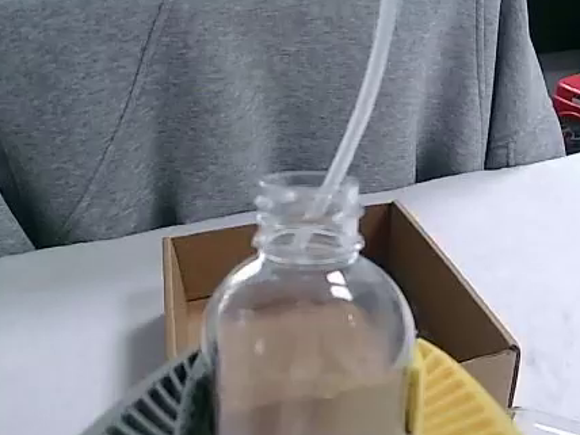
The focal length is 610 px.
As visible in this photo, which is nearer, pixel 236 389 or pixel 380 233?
pixel 236 389

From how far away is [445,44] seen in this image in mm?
454

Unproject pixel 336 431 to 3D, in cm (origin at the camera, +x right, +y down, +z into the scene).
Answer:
(0.8, 3.7, 10.4)

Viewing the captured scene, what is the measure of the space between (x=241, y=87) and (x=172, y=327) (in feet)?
0.61

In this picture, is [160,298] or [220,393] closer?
[220,393]

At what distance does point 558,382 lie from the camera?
31.0 centimetres

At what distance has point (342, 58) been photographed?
1.412 feet

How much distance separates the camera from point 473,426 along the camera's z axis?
3.77 inches

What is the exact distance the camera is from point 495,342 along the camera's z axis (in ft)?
0.90

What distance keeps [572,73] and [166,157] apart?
1.51 m

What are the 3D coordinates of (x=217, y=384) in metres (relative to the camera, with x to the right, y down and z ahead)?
(-0.013, 0.030, 0.108)

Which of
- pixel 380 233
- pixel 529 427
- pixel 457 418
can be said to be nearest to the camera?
pixel 457 418

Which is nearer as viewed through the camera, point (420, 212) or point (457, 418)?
point (457, 418)

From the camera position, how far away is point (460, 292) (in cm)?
30.1

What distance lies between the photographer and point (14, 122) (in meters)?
0.42

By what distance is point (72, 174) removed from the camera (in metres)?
0.44

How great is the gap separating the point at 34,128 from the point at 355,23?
0.753 ft

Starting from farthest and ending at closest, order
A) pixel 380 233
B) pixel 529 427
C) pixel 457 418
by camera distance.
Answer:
pixel 380 233 → pixel 529 427 → pixel 457 418

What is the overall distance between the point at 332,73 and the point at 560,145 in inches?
9.02

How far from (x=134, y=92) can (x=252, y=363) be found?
0.34 metres

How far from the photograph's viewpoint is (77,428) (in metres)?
0.31

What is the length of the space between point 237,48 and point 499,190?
0.767ft

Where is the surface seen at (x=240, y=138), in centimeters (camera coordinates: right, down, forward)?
(-3.5, -5.6, 44.0)
